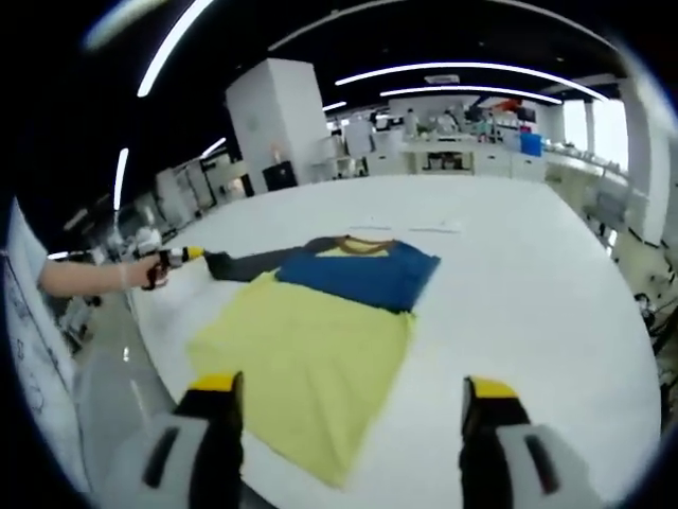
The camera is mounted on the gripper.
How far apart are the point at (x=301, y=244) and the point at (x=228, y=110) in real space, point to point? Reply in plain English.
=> Estimated: 135.6in.
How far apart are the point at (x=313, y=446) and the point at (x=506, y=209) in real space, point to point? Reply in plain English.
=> Estimated: 28.1in.
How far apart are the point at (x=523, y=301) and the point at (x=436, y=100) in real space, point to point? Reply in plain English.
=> Estimated: 269.2in.
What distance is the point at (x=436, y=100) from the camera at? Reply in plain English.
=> Depth: 176.9in.
